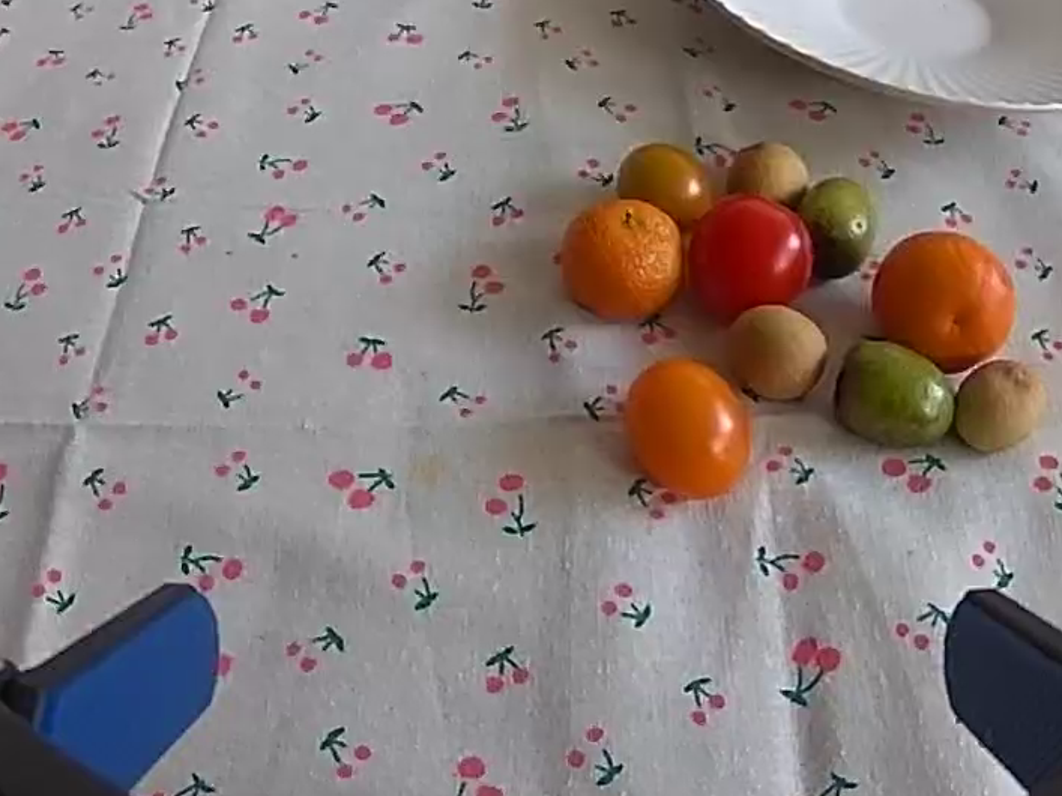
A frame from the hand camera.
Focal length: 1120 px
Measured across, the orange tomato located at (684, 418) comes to 1.4 inches.
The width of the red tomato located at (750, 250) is 1.5 inches.
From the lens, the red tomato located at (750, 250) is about 12.9 inches away.
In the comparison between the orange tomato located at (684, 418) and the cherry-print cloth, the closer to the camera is the orange tomato.
